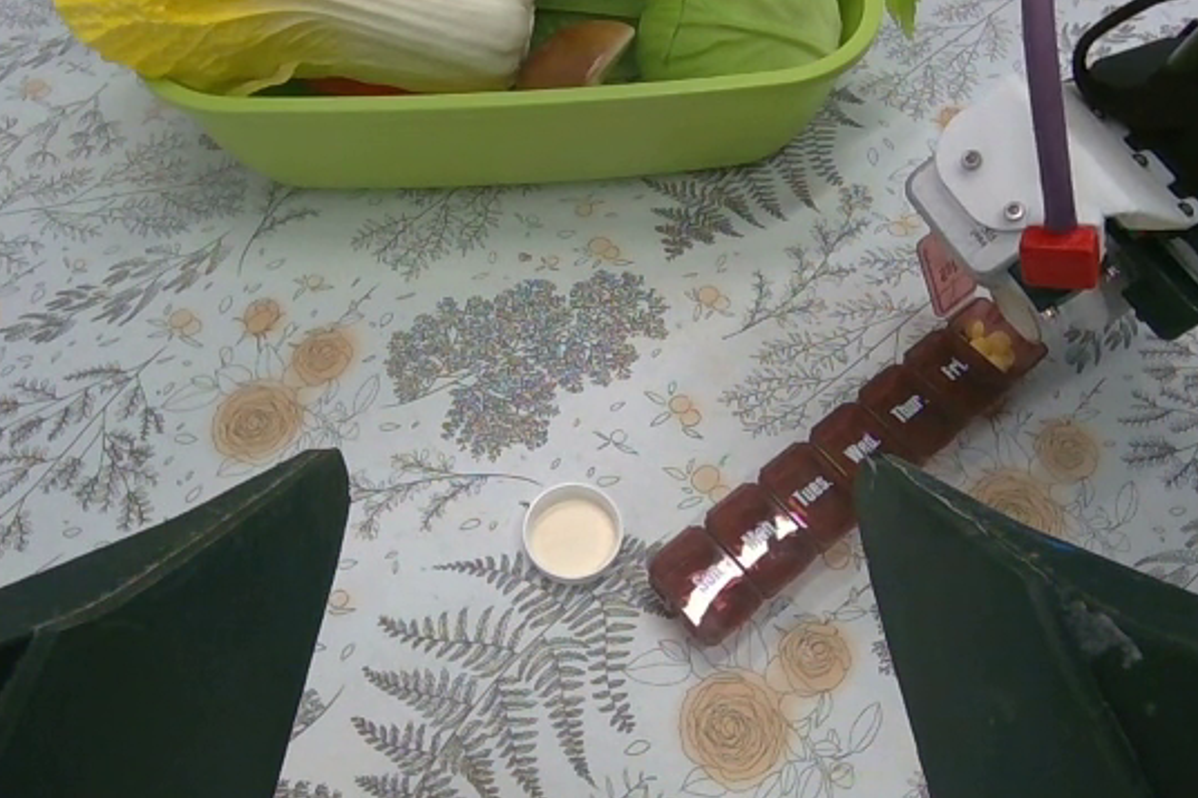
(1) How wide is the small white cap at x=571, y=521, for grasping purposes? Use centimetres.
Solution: 4.0
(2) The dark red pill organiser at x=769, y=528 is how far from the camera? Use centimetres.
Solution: 33.5
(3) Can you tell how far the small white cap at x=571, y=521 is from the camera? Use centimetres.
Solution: 36.0
